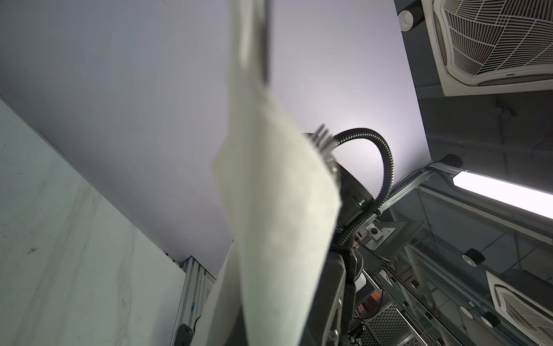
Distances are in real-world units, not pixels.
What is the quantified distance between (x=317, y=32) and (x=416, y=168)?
0.603m

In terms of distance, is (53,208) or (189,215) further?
(189,215)

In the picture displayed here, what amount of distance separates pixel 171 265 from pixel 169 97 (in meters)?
0.436

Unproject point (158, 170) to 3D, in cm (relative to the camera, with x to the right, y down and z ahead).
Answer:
(-32.6, 0.1, 56.1)

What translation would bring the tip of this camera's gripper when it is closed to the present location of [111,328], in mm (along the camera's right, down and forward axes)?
(-275, 204, 240)

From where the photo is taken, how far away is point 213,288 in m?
0.086

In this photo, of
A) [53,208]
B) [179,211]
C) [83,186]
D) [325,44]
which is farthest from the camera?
[179,211]

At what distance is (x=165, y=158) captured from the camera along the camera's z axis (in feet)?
1.824

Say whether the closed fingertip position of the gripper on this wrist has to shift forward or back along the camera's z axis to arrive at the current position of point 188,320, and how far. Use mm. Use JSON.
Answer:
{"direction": "back", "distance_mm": 29}

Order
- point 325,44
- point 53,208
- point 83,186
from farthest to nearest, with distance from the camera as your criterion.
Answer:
point 325,44, point 83,186, point 53,208

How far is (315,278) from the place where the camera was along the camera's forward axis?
84 millimetres

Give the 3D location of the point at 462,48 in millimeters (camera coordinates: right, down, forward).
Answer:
(1437, -856, 1459)

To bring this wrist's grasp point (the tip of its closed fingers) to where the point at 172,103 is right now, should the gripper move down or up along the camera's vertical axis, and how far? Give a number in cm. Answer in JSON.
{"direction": "up", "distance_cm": 21.9}

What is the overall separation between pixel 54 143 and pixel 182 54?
38.1cm

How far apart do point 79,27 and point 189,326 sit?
2.160 feet

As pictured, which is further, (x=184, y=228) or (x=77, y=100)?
(x=184, y=228)

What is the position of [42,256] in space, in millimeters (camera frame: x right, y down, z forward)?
(-365, 128, 308)

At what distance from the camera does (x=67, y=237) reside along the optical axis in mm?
356

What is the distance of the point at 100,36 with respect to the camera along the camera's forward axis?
452 mm

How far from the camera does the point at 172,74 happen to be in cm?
50.4

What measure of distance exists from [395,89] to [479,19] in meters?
1.340

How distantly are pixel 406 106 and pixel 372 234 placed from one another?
453 mm

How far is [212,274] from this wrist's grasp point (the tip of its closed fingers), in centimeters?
70.9

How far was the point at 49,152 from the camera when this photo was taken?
418 millimetres

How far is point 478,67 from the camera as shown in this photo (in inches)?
56.86

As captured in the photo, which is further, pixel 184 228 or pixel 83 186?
pixel 184 228

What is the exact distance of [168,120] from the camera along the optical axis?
0.531 metres
